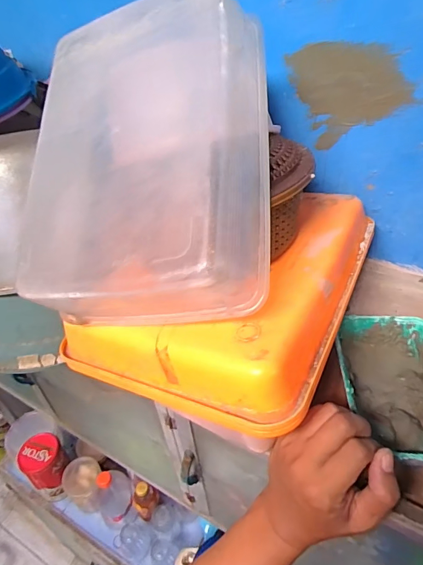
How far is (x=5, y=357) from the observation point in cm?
48.4

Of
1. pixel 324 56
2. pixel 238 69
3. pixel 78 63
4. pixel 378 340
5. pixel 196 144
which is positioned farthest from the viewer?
pixel 378 340

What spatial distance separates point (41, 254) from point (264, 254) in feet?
0.594

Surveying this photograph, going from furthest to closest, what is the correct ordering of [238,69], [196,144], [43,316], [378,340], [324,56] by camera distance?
[43,316] > [378,340] > [324,56] > [238,69] > [196,144]

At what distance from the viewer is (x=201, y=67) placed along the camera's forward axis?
0.293m

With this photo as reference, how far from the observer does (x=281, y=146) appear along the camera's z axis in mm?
385

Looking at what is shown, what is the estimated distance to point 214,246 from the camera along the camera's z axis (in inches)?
10.11

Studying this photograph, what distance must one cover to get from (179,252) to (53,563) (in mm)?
1985

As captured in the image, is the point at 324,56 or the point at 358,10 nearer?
the point at 358,10

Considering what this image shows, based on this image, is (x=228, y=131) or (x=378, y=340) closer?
(x=228, y=131)

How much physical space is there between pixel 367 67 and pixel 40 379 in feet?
2.263

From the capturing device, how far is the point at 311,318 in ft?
1.125

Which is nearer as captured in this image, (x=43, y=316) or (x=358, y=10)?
(x=358, y=10)

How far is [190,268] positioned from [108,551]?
102.4 centimetres

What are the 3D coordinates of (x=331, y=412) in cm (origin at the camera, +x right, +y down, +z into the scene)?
(10.3, 10.8, 33.5)

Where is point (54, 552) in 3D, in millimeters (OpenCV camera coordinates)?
(-658, 1127, 1764)

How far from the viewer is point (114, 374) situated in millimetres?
380

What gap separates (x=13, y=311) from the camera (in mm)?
505

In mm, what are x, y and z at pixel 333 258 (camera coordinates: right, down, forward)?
(127, -26, 396)

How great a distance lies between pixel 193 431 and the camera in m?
0.484

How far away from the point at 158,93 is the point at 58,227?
13.7 cm

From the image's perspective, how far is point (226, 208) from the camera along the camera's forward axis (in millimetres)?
269
